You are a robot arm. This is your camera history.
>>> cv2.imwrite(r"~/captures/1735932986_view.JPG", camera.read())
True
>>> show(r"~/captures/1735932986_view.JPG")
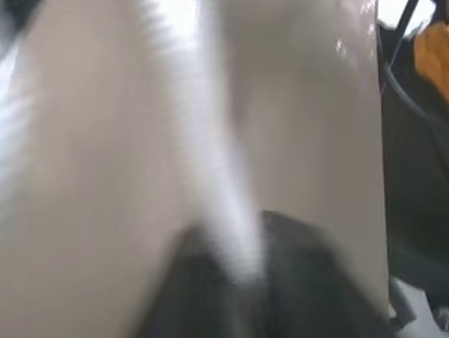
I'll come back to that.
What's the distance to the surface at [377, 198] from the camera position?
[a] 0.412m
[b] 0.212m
b
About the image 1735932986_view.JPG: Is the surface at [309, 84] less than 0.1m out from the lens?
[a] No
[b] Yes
a
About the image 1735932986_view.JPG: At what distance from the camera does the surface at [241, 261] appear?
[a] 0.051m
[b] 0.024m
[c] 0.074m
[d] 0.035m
c
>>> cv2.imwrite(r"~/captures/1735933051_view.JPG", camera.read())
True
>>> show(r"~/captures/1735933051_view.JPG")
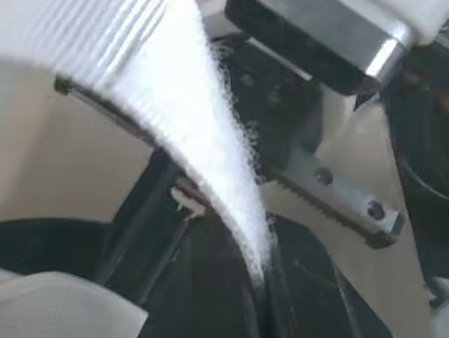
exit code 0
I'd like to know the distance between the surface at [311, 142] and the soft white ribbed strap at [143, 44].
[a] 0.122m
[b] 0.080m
a
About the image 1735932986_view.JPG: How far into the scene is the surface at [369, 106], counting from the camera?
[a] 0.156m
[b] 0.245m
b
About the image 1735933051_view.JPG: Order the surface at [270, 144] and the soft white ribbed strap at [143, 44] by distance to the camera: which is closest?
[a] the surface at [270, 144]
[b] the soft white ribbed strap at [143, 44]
b
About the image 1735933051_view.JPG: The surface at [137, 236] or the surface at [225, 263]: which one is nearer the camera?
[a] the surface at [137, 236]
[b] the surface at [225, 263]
b
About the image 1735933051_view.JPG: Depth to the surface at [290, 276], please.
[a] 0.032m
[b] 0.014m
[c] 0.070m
c
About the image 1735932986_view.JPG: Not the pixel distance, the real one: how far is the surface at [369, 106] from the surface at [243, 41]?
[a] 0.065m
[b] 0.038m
a
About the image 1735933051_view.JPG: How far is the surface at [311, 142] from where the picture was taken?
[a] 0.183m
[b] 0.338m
a
